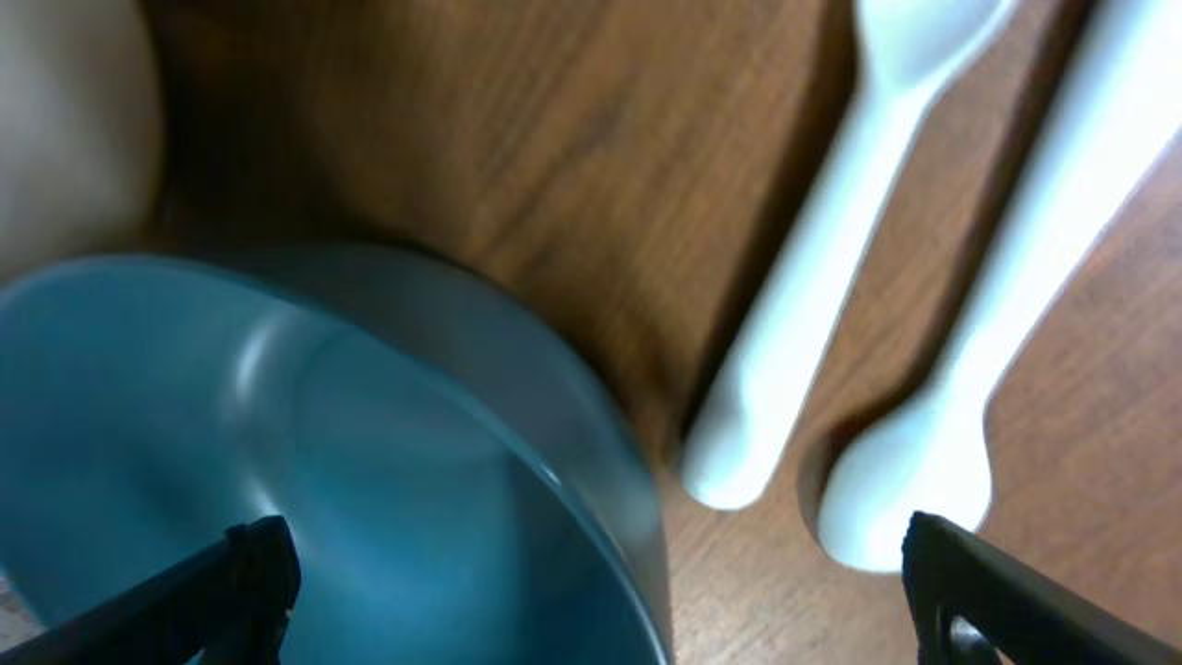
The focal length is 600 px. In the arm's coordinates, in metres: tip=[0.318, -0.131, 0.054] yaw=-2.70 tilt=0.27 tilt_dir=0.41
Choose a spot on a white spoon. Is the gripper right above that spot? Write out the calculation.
White spoon: pixel (913, 468)
Spot straight below the gripper: (654, 370)
Gap right in the picture: about 0.062 m
Gap up in the picture: about -0.013 m
Picture right, in the arm's axes = (cos(yaw), sin(yaw)) = (cos(-2.70), sin(-2.70)) = (-0.904, -0.427)
Picture up, in the arm's axes = (-sin(yaw), cos(yaw)) = (0.427, -0.904)
Move = gap right * picture right + gap up * picture up = 0.062 * (-0.904, -0.427) + (-0.013) * (0.427, -0.904) = (-0.062, -0.015) m
Target = tip + move = (0.318, -0.131) + (-0.062, -0.015) = (0.256, -0.146) m
Distance to move = sqrt((-0.062)^2 + (-0.015)^2) = 0.064 m
Lined up (within 0.02 m)? 0.064 >= 0.02, so no
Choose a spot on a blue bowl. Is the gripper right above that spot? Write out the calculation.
Blue bowl: pixel (325, 386)
Spot straight below the gripper: (654, 370)
Gap right in the picture: about -0.095 m
Gap up in the picture: about -0.016 m
Picture right, in the arm's axes = (cos(yaw), sin(yaw)) = (cos(-2.70), sin(-2.70)) = (-0.904, -0.427)
Picture up, in the arm's axes = (-sin(yaw), cos(yaw)) = (0.427, -0.904)
Move = gap right * picture right + gap up * picture up = -0.095 * (-0.904, -0.427) + (-0.016) * (0.427, -0.904) = (0.079, 0.055) m
Target = tip + move = (0.318, -0.131) + (0.079, 0.055) = (0.397, -0.076) m
Distance to move = sqrt(0.079^2 + 0.055^2) = 0.096 m
Lined up (within 0.02 m)? 0.096 >= 0.02, so no
